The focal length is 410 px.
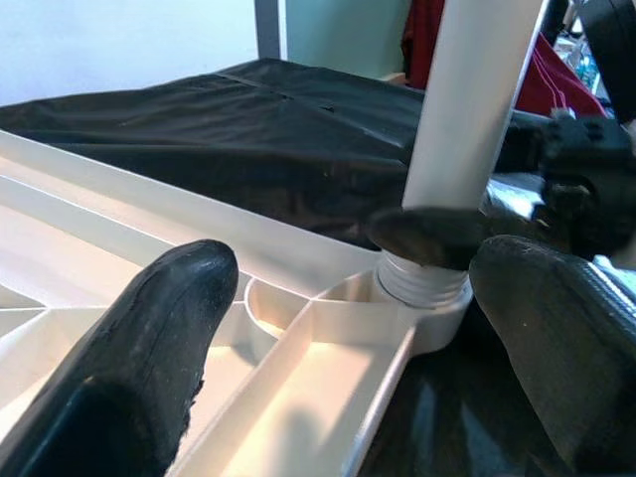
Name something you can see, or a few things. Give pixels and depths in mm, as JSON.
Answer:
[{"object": "corner socket", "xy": [421, 287], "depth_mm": 188}]

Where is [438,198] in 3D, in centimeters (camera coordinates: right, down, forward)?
(4.9, -1.6, 17.3)

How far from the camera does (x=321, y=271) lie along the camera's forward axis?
0.227 m

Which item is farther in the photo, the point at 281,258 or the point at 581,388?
the point at 281,258

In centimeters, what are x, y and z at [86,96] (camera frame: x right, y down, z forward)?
(-29.2, -17.2, 49.9)

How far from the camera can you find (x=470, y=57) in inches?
5.70

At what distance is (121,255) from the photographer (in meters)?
0.242

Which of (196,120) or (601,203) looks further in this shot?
(196,120)

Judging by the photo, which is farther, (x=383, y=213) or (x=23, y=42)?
(x=23, y=42)

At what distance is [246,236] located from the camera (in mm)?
244

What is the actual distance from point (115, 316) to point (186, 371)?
0.018 m

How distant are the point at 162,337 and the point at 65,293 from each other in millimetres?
188

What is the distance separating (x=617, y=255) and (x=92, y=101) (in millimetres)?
552

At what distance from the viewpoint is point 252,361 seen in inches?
7.42

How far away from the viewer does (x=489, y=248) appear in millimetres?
96

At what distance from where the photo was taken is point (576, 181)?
0.487 feet

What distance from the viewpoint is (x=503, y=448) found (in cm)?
16.6
